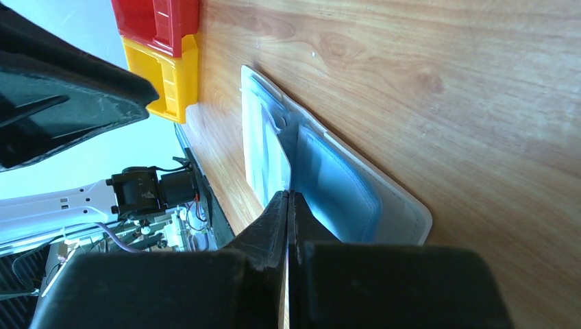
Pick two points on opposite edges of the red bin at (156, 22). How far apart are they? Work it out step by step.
Real span ~ 8.0 cm
Opposite edges: (118, 28), (197, 28)
Span in pixels = 197 - 118 = 79 px
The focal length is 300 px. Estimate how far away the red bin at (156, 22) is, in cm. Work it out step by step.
Distance from the camera = focal length * real span / span in pixels = 300 * 8.0 / 79 = 30.4 cm
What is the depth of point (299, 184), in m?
0.159
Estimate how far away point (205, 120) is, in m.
0.406
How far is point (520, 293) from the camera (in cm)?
7.3
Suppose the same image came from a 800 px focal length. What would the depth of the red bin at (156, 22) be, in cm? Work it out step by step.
Distance from the camera = focal length * real span / span in pixels = 800 * 8.0 / 79 = 81.0 cm
